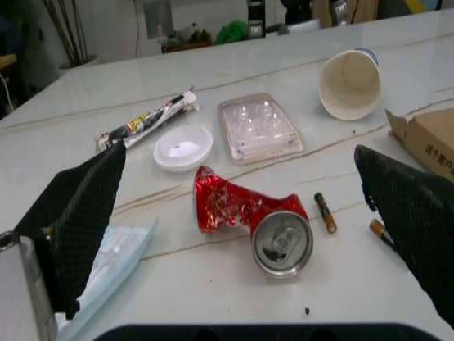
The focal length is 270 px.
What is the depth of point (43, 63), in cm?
276.5
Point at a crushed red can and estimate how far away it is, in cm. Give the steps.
Position in the image: (281, 236)
Edges: (195, 208), (313, 244)
Size in the image = √((313 - 195)² + (244 - 208)²) = 123 px
True size ≈ 11.5 cm
Depth = focal length × true size / size in the image = 270 × 11.5 / 123 = 25.2 cm
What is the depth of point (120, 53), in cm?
264.7
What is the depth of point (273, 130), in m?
0.435
